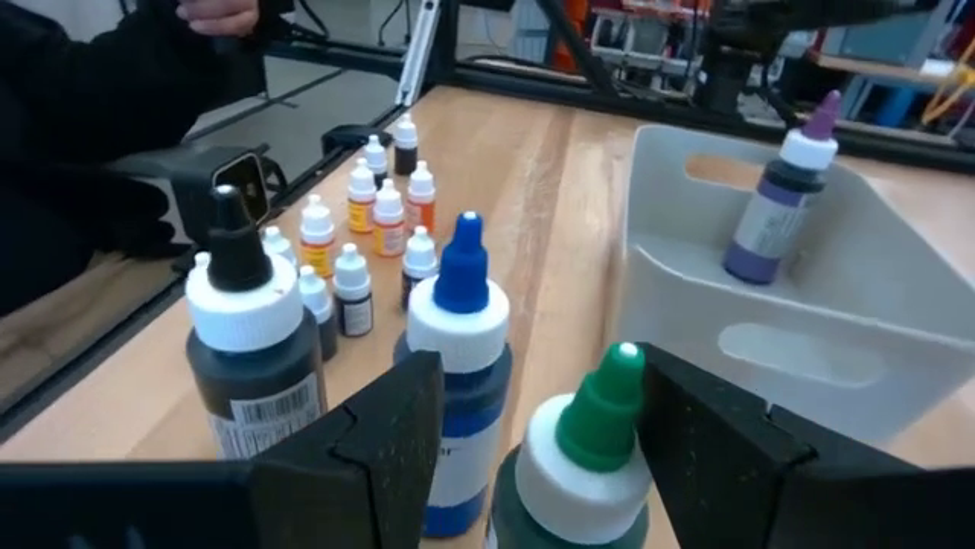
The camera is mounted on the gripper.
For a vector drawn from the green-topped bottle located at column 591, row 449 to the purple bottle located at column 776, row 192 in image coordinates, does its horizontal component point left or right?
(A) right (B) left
(A) right
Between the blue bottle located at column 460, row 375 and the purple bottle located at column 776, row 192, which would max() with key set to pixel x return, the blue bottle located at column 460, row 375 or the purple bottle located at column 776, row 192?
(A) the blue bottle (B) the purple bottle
(B) the purple bottle
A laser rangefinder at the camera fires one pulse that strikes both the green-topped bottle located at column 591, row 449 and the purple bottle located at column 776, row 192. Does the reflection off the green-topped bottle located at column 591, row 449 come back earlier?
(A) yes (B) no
(A) yes
